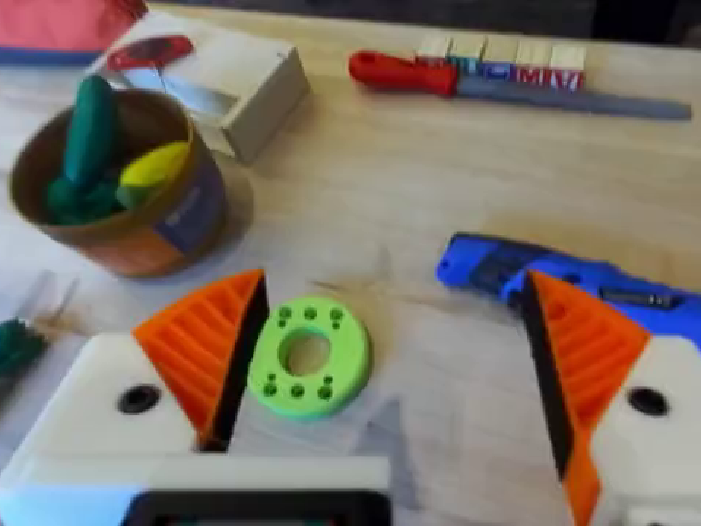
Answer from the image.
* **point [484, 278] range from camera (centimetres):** 37
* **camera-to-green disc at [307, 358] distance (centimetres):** 39
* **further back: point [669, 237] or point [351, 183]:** point [351, 183]
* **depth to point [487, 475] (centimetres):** 33
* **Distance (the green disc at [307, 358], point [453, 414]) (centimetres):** 11
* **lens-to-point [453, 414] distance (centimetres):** 36
